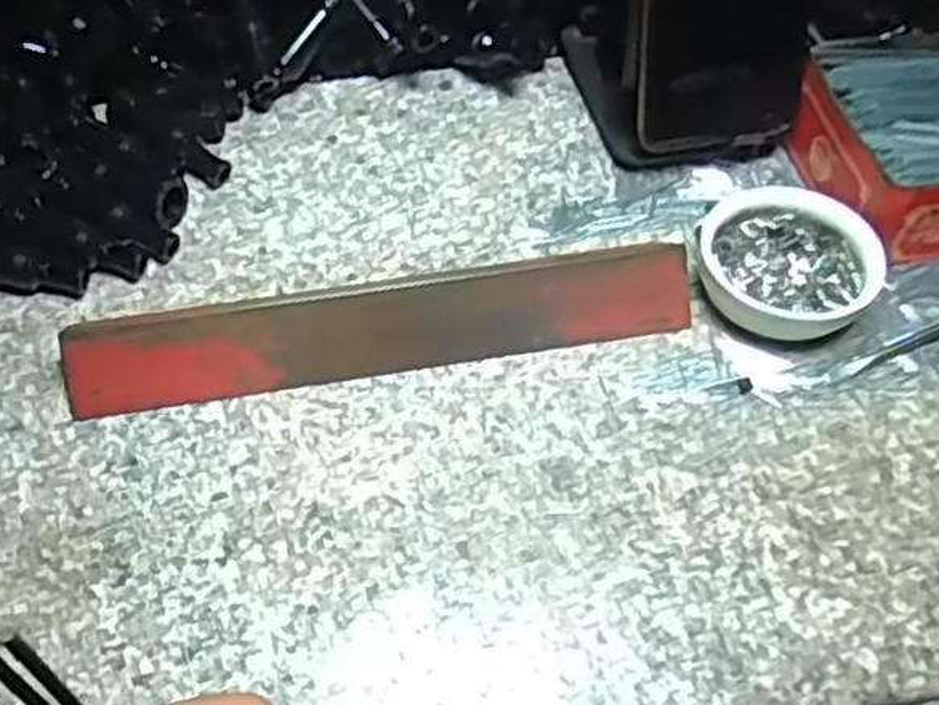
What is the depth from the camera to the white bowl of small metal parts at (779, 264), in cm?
42.8
